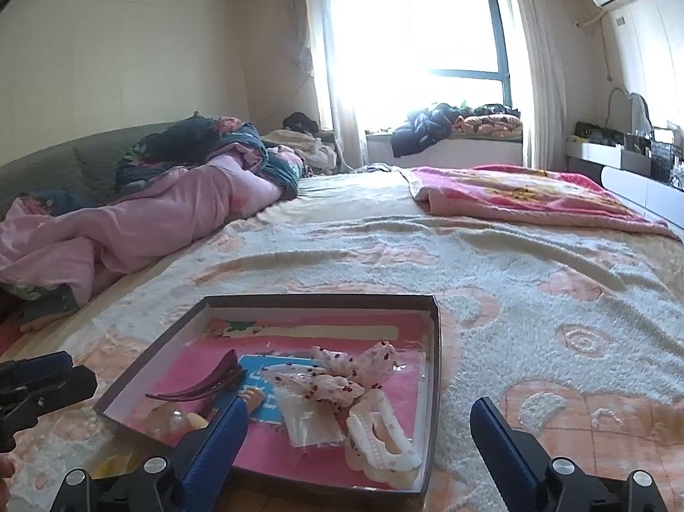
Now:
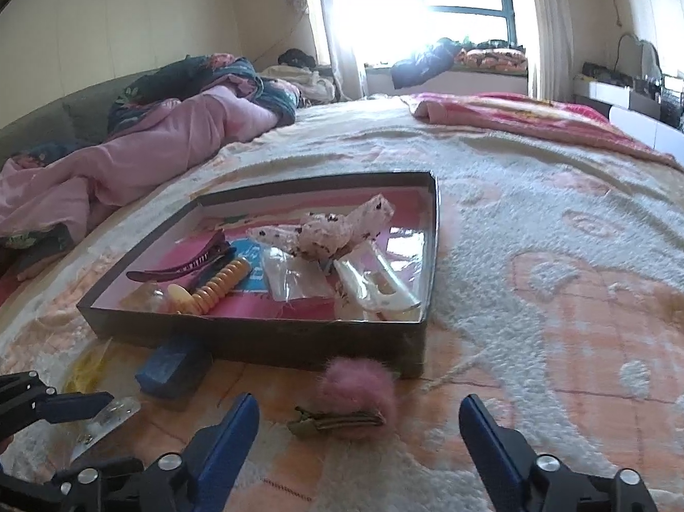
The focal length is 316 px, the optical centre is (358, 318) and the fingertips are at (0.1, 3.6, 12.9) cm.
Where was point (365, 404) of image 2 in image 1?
out of view
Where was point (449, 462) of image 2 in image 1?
out of view
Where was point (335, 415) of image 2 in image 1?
out of view
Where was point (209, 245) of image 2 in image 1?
[221, 367]
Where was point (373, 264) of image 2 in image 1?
[381, 416]
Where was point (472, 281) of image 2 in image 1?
[467, 420]
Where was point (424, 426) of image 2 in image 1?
out of view
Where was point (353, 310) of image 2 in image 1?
[364, 463]
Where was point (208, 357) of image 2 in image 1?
[231, 489]
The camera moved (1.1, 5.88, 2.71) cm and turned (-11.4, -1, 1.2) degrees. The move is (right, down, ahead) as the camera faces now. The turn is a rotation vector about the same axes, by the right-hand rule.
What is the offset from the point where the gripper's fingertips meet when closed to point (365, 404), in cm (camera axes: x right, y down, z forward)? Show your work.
Same point in image 1: out of view, so can't triangulate
Depth ≈ 12.4 cm
Right of the camera = (x − centre x) × depth ÷ focal length = (365 − 358) × 12.4 ÷ 316 = 0.3 cm
Down from the camera = (y − centre y) × depth ÷ focal length = (404 − 318) × 12.4 ÷ 316 = 3.4 cm
From the fingertips = (right, down, depth) − fingertips = (0.3, 3.4, 12.4) − (0.1, 3.6, 12.9) = (0.2, -0.2, -0.5) cm
Between the fingers? yes
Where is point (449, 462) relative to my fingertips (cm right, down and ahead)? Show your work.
Same point in image 1: out of view, so can't triangulate
Depth ≈ 12.1 cm
Right of the camera ≈ 3.9 cm
Down from the camera ≈ 6.2 cm
From the fingertips = (right, down, depth) − fingertips = (3.9, 6.2, 12.1) − (0.1, 3.6, 12.9) = (3.8, 2.6, -0.8) cm
Between the fingers? no
